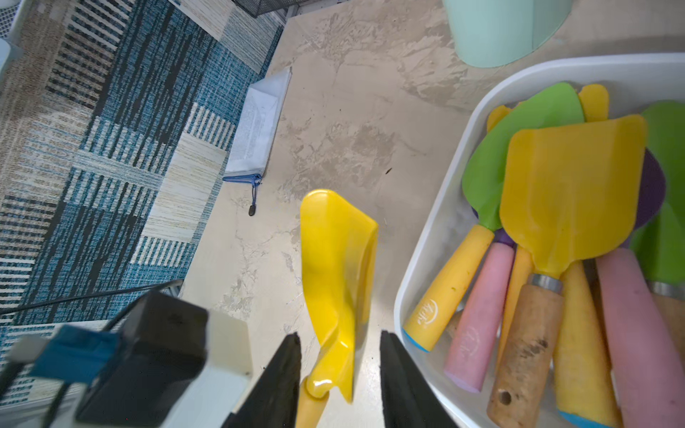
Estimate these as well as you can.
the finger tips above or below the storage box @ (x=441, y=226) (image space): below
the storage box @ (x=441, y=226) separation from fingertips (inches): 6.2
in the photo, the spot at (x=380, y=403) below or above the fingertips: below
